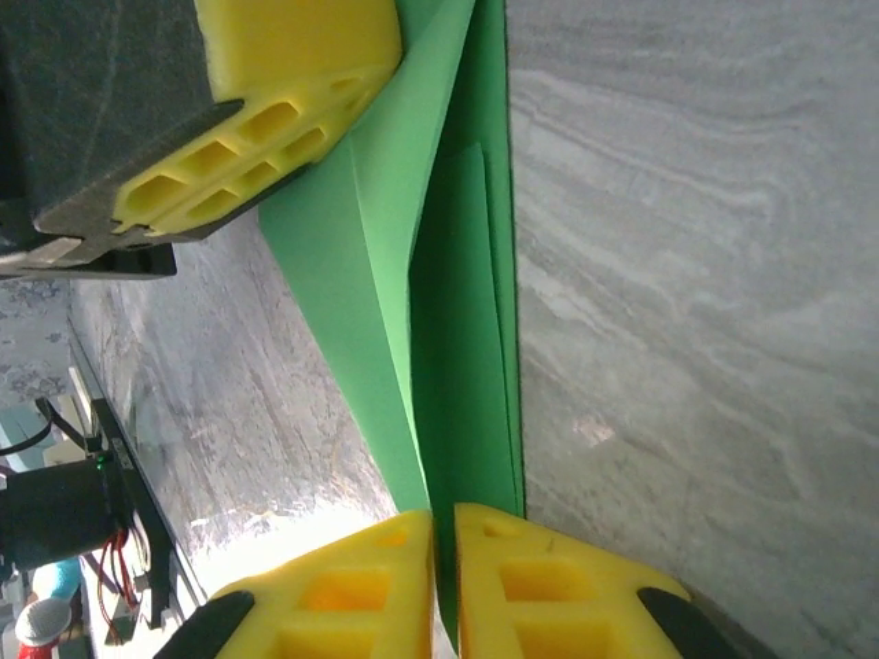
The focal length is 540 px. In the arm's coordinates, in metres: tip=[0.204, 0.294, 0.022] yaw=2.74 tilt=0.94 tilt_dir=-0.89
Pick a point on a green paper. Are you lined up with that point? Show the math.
Green paper: pixel (389, 239)
Going straight down, the gripper lands at: (482, 520)
Error right in the picture ≈ -0.015 m
Error up in the picture ≈ 0.052 m
Picture right, in the arm's axes = (cos(yaw), sin(yaw)) = (cos(2.74), sin(2.74)) = (-0.920, 0.391)
Picture up, in the arm's axes = (-sin(yaw), cos(yaw)) = (-0.391, -0.920)
Move = error right × picture right + error up × picture up = -0.015 × (-0.920, 0.391) + 0.052 × (-0.391, -0.920) = (-0.007, -0.054) m
Goal = tip + move = (0.204, 0.294) + (-0.007, -0.054) = (0.197, 0.240) m
Distance to move = √((-0.007)² + (-0.054)²) = 0.054 m
Lined up (within 0.02 m)? 0.054 ≥ 0.02, so no
